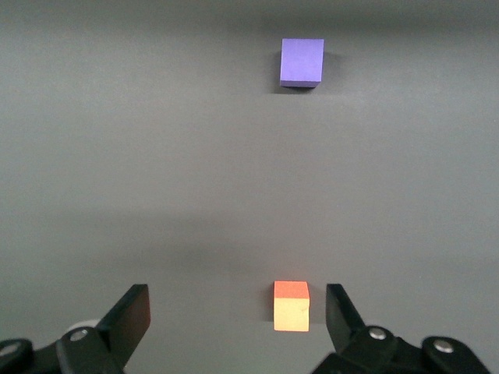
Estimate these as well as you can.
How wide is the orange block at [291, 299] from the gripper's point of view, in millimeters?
roughly 60 millimeters

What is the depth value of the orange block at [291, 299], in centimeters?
roughly 51.6 centimeters

